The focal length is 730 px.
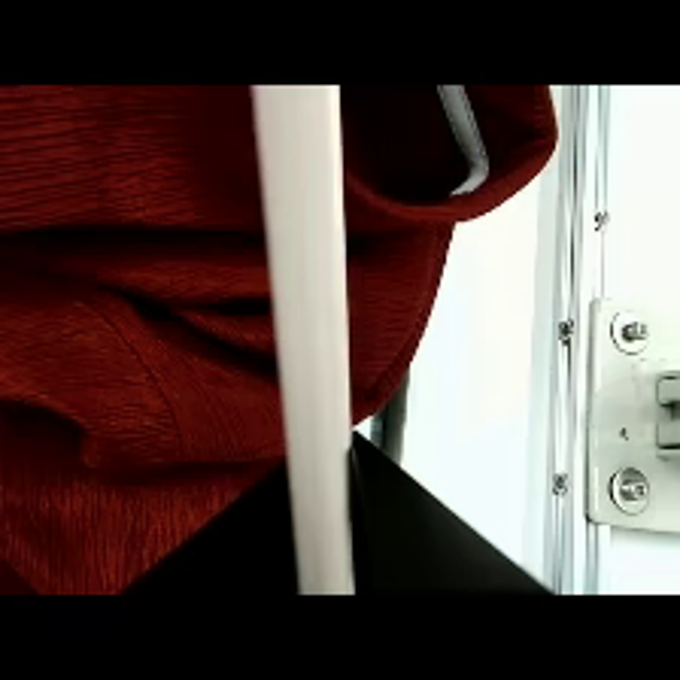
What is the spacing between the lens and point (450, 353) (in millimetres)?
314

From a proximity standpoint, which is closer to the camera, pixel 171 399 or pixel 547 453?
pixel 171 399

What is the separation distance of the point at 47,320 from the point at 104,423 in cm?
3.3

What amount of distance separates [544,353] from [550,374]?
10 mm

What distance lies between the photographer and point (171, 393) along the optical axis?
0.665 feet

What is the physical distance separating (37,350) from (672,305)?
295 millimetres

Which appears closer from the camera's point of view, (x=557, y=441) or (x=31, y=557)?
(x=31, y=557)

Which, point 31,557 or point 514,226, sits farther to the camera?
point 514,226

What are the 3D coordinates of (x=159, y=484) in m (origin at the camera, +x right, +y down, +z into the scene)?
(-0.047, 0.040, 0.221)

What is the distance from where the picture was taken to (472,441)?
1.013ft

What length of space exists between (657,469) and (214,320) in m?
0.21

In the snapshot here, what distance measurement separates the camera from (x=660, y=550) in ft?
1.08

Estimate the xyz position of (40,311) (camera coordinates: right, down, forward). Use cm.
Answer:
(-7.7, -1.1, 20.3)

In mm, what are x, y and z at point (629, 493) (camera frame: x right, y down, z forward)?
(132, 60, 307)

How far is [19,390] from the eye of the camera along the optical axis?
0.20 metres

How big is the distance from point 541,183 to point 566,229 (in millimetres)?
25

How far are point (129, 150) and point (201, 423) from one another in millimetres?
77

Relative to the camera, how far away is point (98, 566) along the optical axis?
21.3 cm

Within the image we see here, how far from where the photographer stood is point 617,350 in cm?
32.2

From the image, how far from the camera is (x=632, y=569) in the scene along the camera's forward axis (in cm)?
32.2

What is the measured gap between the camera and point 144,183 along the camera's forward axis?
17.6cm
